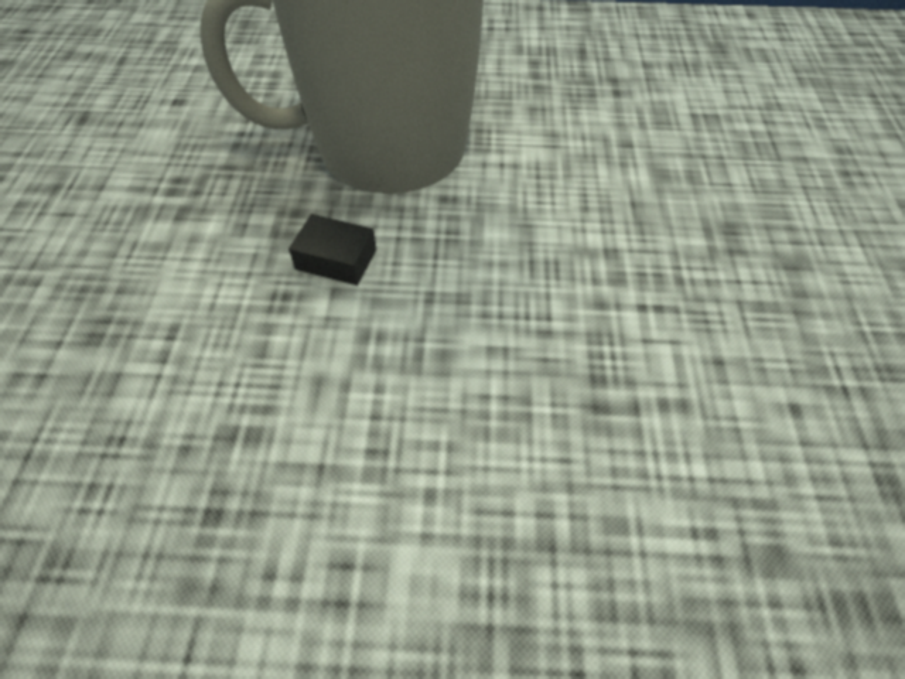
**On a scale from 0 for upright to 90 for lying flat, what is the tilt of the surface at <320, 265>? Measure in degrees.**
1°

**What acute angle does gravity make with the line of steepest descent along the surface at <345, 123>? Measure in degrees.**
5°

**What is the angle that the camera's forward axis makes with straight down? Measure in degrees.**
35°

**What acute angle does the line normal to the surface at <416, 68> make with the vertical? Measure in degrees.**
88°

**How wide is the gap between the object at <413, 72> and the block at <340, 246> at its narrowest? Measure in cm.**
3.3 cm

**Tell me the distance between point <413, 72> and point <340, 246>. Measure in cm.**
7.7 cm

